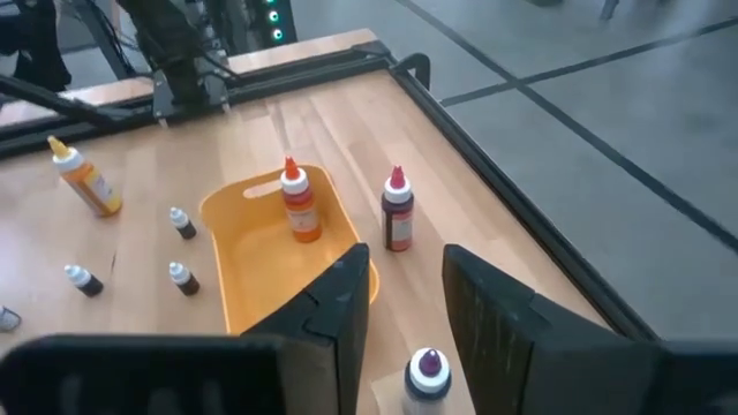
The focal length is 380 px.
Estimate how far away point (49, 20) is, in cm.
172.5
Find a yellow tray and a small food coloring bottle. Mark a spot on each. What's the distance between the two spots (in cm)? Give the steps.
Yellow tray: at (270, 265), depth ~ 43.4 cm
Small food coloring bottle: at (298, 195), depth ~ 40.3 cm
Gap in the image plane ~ 8.9 cm
Depth gap = 43.4 - 40.3 = 3.1 cm
Total distance = sqrt(gap in the image plane**2 + depth gap**2) = sqrt(8.9**2 + 3.1**2) = 9.4 cm
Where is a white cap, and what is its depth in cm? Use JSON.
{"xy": [77, 274], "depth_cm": 40.0}
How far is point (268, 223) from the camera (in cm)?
46.9
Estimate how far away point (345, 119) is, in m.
0.634
